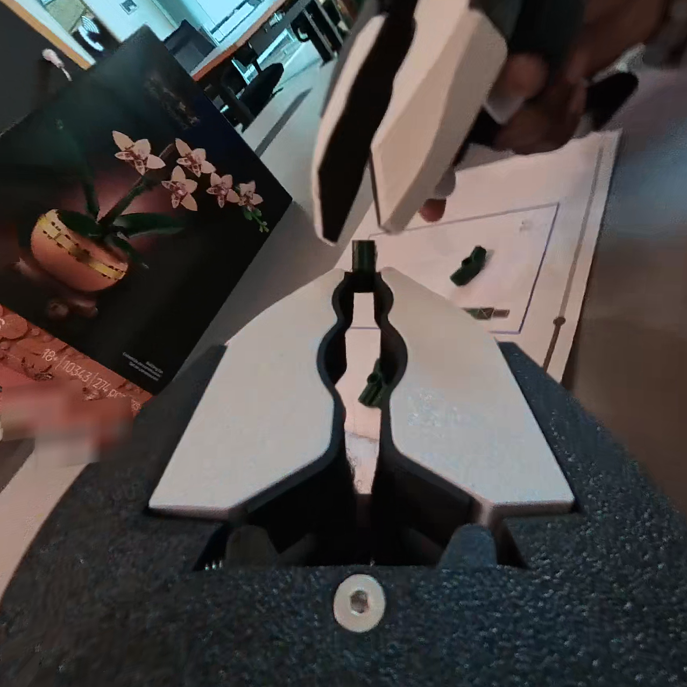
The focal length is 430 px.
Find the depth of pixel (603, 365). 6.2 inches.
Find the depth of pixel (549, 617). 2.0 inches.
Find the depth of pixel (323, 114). 6.0 inches.
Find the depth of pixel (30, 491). 15.6 inches.
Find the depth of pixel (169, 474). 2.8 inches.
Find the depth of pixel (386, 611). 2.1 inches.
